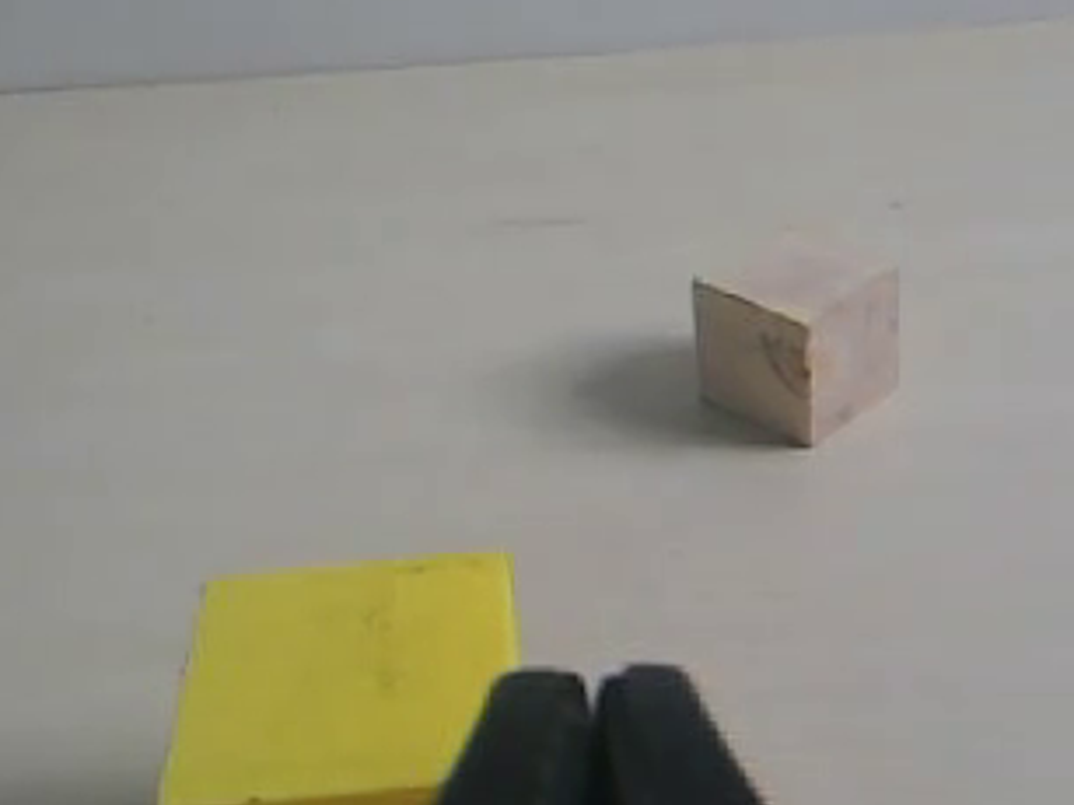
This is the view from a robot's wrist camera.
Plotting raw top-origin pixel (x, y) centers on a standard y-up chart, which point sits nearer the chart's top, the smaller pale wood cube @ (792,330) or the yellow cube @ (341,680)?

the yellow cube

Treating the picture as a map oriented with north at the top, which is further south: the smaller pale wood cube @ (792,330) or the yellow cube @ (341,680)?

the yellow cube

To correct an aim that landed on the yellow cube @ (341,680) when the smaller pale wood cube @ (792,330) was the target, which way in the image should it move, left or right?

right

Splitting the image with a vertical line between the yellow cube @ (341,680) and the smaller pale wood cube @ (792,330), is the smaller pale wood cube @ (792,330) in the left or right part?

right

